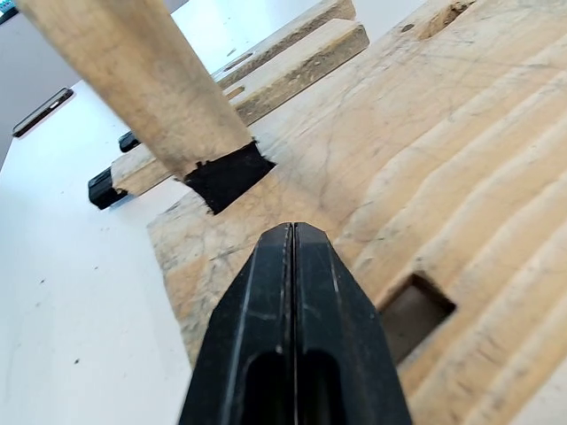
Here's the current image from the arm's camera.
Tell me which of pixel (398, 288) and pixel (158, 100) is more distant from the lens.
Answer: Pixel (158, 100) is the farther one.
Which sits closer to the camera, pixel (126, 384) or pixel (417, 61), in this frame?
Answer: Pixel (126, 384), by the look of it.
In this picture, how far from the camera is pixel (557, 400)? Use inches.
Answer: Its depth is about 2.5 inches.
how far away is pixel (438, 112) from the camera in this shot
Use inches.
Answer: Somewhere near 4.7 inches.
Pixel (417, 61) and pixel (158, 100): distance? Use inches.
Answer: Looks like 5.4 inches.
